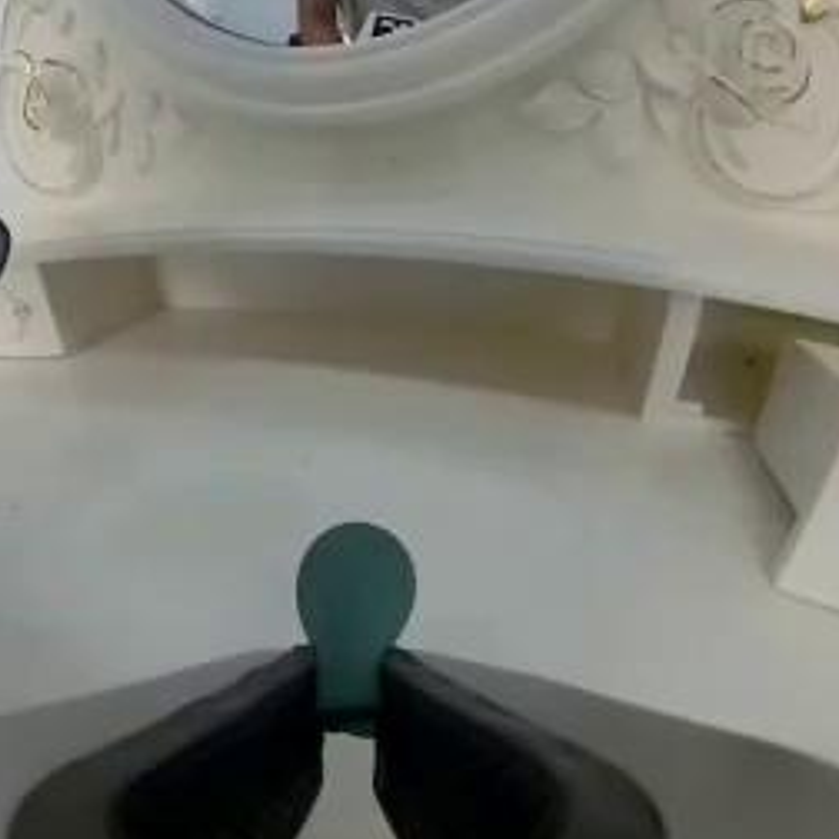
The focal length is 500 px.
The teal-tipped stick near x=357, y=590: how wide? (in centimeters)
Somewhere near 2.2 centimeters.
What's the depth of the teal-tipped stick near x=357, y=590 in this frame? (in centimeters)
Around 11.2 centimeters.
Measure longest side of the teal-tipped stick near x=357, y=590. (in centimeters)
Best guess, 4.8 centimeters.
